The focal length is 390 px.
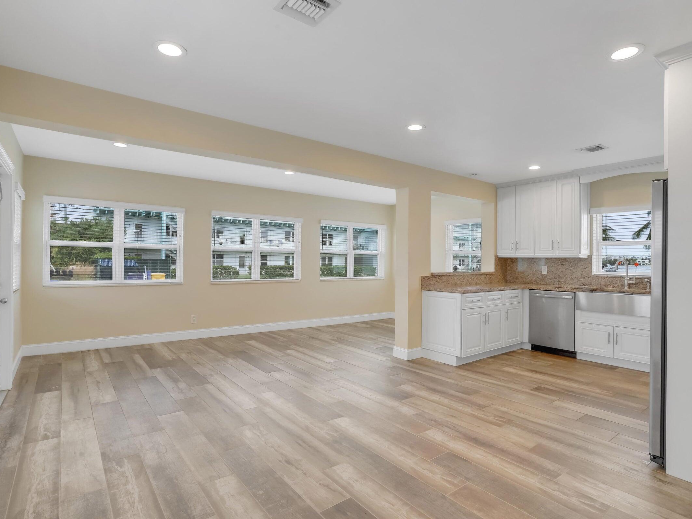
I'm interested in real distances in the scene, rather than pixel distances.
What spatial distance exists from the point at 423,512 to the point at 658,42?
9.64 ft

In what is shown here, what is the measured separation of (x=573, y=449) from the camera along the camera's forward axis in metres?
2.66

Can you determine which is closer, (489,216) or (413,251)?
(413,251)

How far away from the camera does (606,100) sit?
3090mm

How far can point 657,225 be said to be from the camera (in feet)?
8.05

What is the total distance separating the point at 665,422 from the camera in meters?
2.41

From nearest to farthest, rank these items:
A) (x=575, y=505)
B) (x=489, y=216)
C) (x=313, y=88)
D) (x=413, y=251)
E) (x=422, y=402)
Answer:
1. (x=575, y=505)
2. (x=313, y=88)
3. (x=422, y=402)
4. (x=413, y=251)
5. (x=489, y=216)

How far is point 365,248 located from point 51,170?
5593 mm

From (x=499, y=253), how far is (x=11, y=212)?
624 cm

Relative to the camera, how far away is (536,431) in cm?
294

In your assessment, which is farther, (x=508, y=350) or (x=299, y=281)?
(x=299, y=281)

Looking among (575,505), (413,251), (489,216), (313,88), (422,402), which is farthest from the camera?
(489,216)

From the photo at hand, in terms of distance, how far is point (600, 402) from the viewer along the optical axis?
11.7ft

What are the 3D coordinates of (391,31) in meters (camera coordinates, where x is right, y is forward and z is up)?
(0.26, 2.24, 1.30)

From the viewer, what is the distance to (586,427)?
9.95 ft

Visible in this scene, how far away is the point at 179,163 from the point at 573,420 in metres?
5.39

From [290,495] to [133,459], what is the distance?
1129mm

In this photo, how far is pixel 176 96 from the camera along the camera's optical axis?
3.14 m

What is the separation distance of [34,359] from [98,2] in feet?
15.4

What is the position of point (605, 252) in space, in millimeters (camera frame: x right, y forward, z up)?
(3702, 5601, 94)

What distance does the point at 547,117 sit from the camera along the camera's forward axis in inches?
137

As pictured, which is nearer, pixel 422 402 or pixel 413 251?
pixel 422 402

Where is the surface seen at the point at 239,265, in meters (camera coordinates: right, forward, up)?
(-1.86, 6.94, -0.10)
